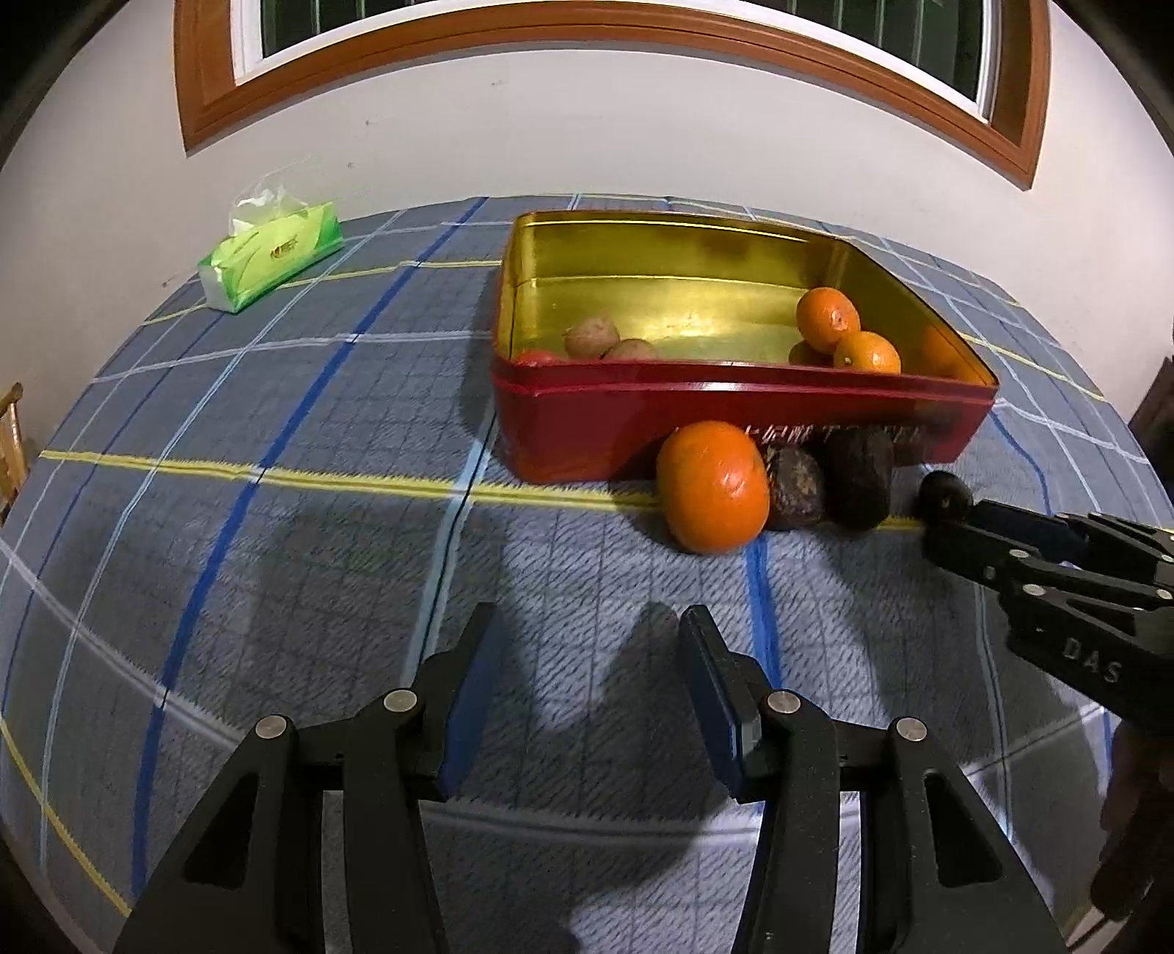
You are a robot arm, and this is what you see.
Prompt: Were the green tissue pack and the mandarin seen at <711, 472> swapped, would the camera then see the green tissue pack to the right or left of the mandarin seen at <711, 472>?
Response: Right

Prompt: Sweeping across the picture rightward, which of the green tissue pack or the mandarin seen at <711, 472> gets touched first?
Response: The green tissue pack

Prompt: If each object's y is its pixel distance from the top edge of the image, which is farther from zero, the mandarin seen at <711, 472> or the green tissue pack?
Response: The mandarin

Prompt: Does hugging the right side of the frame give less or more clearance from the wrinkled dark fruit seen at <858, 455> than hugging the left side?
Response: Less

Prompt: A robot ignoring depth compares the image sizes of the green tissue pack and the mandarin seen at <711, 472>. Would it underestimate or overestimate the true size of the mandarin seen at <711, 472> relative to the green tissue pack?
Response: Overestimate

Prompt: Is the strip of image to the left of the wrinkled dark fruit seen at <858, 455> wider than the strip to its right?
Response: Yes

